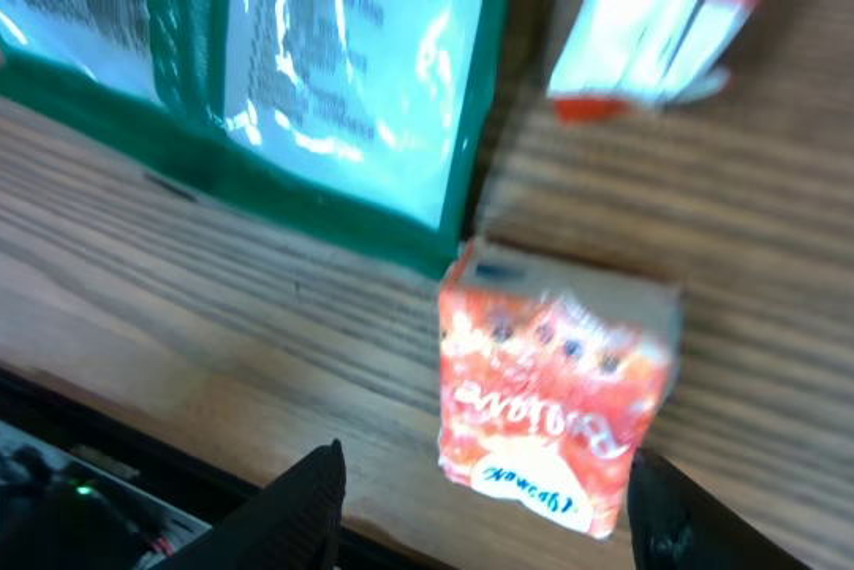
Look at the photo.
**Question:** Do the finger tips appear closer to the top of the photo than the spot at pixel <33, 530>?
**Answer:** yes

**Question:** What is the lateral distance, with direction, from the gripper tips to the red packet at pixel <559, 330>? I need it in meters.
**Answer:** right by 0.016

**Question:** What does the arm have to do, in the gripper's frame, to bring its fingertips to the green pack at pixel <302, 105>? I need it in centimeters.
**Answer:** left by 4.2, up by 6.0, forward by 5.2

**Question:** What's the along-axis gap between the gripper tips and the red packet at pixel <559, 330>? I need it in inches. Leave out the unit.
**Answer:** 1.0

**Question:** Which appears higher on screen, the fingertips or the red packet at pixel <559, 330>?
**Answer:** the red packet at pixel <559, 330>

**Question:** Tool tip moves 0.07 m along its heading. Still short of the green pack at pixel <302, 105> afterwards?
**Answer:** no

